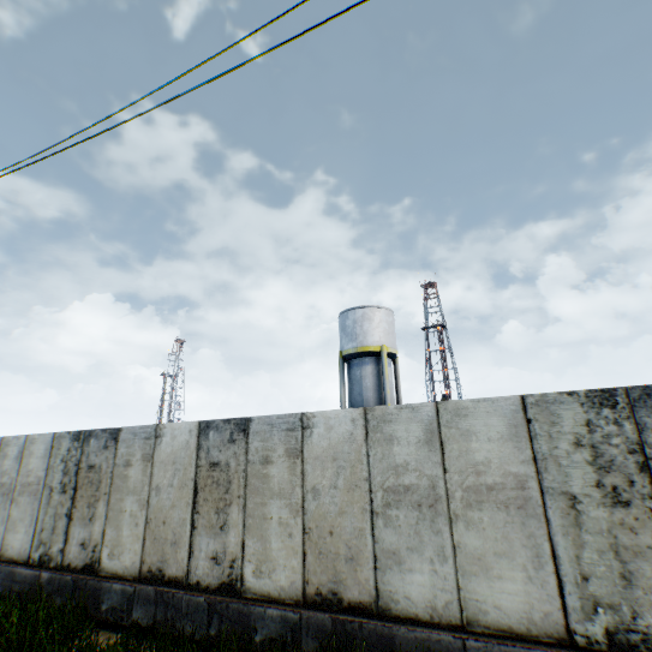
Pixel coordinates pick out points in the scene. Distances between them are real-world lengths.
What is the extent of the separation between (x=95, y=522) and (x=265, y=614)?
4692mm

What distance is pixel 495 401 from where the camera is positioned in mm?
5675

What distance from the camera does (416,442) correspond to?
6.03m

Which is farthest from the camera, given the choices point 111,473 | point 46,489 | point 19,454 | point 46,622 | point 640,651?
point 19,454

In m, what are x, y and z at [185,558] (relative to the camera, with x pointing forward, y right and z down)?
(7.35, -2.61, 4.37)

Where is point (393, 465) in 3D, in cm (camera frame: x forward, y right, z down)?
(610, 107, 221)

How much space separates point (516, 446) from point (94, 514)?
29.0 feet

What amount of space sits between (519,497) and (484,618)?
1.58 meters

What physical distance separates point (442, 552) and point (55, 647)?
20.3 feet

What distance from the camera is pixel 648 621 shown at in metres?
4.38

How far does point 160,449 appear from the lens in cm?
837

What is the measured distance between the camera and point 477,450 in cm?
561

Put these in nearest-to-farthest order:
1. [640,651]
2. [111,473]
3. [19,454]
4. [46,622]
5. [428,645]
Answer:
[640,651] < [428,645] < [46,622] < [111,473] < [19,454]

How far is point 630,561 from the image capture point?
4570mm

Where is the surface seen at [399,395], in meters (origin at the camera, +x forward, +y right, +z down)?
(27.18, 5.20, 4.99)

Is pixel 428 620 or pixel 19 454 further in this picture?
pixel 19 454

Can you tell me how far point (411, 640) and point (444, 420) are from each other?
2954 mm

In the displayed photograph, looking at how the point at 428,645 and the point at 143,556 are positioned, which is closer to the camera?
the point at 428,645

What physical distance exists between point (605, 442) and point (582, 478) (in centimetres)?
55

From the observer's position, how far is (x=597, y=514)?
4.82 meters

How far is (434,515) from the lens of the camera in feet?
18.5

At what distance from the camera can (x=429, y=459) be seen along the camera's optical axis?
19.3 ft

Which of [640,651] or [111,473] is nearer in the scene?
[640,651]
